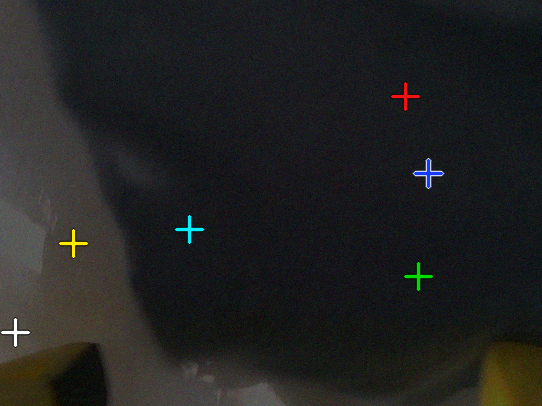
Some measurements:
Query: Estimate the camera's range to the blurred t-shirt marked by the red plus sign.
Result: Roughly 96mm.
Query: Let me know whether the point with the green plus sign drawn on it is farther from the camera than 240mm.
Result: No.
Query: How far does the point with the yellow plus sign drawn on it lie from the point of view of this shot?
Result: Roughly 102mm.
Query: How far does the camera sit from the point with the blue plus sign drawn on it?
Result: Roughly 100mm.
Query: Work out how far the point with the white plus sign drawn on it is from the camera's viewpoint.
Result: Roughly 105mm.
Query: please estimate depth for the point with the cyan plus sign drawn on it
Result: Roughly 101mm.
